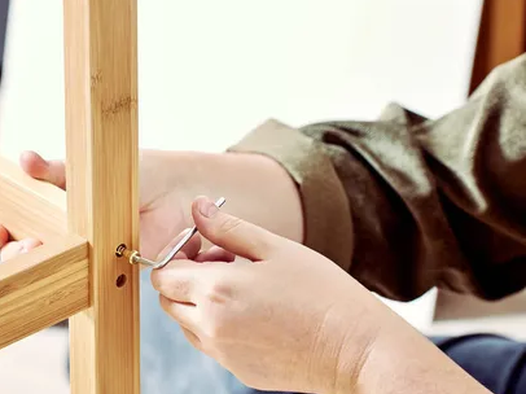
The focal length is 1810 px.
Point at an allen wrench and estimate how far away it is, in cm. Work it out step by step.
Pixel: (170, 254)
Opposite edges: (131, 263), (226, 201)
Span in the image = sqrt((226 - 131)**2 + (263 - 201)**2) = 113 px
Physical span ~ 6.0 cm
Distance from the camera = focal length * physical span / span in the image = 1810 * 6.0 / 113 = 96.1 cm
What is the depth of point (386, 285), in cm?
124.1
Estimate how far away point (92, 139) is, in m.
0.912
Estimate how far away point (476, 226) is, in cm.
123.7
